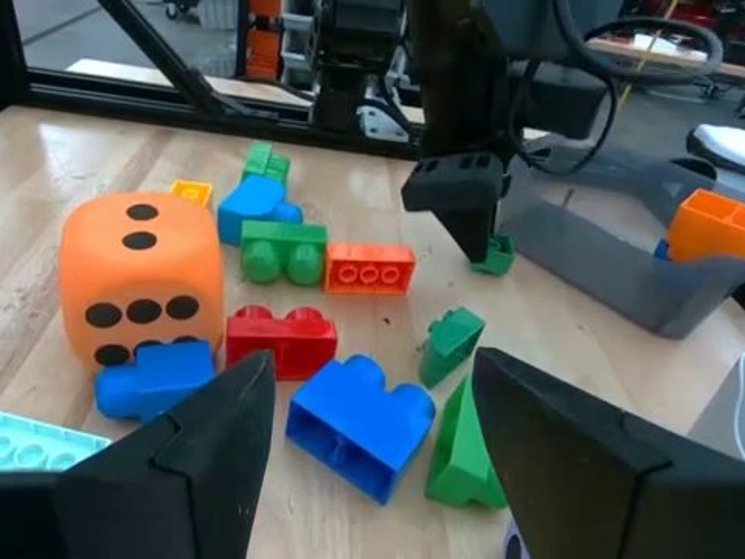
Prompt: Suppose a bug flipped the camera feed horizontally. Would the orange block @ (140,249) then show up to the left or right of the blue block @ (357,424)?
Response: right

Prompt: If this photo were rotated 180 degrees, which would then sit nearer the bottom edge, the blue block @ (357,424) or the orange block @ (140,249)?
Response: the orange block

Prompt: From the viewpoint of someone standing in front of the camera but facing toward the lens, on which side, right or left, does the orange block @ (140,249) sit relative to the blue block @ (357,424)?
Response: right

